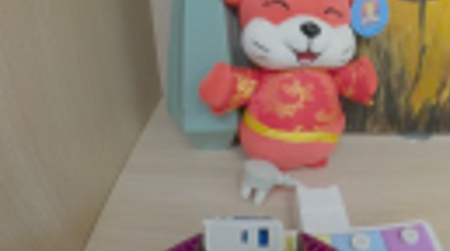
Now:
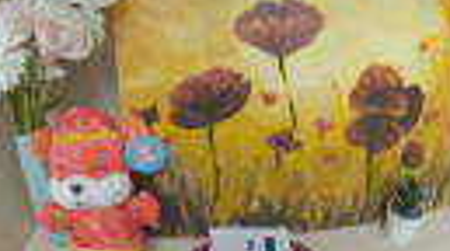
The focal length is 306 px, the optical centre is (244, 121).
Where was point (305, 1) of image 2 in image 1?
out of view
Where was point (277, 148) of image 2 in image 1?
out of view
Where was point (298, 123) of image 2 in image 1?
out of view
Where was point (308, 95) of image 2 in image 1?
out of view
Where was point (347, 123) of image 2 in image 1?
out of view
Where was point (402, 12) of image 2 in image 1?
out of view
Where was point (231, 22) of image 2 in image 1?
out of view
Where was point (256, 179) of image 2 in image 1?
out of view
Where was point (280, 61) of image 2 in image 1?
out of view
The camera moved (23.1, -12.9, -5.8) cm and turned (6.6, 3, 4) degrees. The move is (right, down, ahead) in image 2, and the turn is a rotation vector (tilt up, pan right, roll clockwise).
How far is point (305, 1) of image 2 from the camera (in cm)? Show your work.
In image 1: out of view, so can't triangulate
Depth ≈ 34.6 cm
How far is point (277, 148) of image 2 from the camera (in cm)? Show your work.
In image 1: out of view, so can't triangulate
Depth ≈ 39.3 cm
